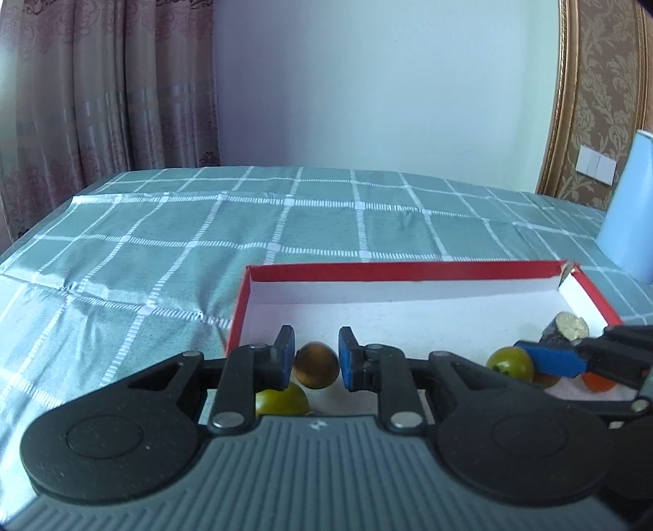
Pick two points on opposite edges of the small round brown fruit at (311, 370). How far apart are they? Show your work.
Real span ≈ 2.2 cm
Endpoints: (299, 382), (332, 350)
Span in pixels = √((332 - 299)² + (382 - 350)²) = 46 px
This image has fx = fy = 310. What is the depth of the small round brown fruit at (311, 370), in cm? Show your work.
Distance = focal length × real span / span in pixels = 310 × 2.2 / 46 = 14.8 cm
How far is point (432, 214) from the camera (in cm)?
38.2
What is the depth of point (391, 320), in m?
0.217
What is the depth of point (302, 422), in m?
0.061
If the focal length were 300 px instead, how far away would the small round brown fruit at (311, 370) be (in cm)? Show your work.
Distance = focal length × real span / span in pixels = 300 × 2.2 / 46 = 14.3 cm
